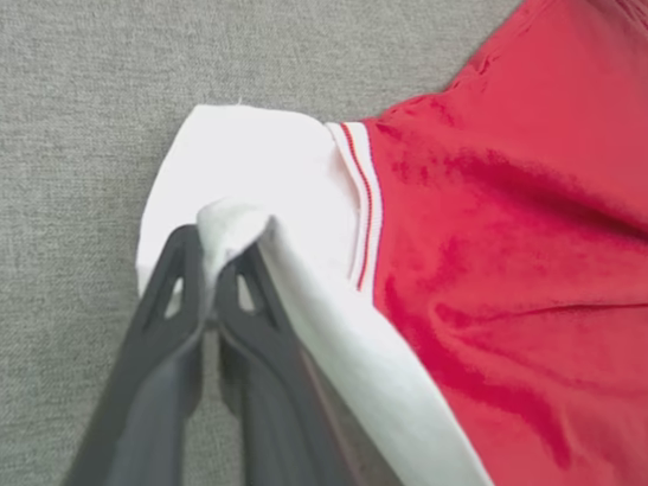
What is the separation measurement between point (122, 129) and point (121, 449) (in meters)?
0.13

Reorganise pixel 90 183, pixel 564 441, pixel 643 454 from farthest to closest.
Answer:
pixel 643 454 > pixel 564 441 > pixel 90 183

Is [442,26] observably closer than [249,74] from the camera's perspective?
No

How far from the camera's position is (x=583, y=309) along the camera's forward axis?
0.26 m

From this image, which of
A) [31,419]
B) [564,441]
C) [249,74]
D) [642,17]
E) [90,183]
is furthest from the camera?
[642,17]

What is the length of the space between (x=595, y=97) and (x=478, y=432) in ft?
0.62

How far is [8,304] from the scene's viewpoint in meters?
0.14

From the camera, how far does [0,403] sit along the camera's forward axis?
13.3 cm

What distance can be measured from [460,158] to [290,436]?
0.609ft

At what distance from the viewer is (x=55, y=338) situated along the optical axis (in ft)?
0.47

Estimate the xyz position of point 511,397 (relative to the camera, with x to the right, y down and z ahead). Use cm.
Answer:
(6.3, 5.3, 22.4)

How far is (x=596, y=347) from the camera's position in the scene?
26.1 centimetres

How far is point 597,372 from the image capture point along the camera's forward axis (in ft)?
0.84

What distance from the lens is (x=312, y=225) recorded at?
0.19 meters

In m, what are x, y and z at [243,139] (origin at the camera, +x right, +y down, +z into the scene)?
(-0.026, -0.034, 0.186)

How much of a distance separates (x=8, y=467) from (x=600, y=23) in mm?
353

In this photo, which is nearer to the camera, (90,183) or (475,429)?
(90,183)

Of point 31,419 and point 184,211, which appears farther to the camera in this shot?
point 184,211

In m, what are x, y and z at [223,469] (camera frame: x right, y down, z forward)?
(-0.028, 0.063, 0.162)

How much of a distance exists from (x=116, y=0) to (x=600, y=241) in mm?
222

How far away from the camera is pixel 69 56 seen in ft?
0.54

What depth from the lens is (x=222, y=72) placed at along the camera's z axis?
0.633 ft
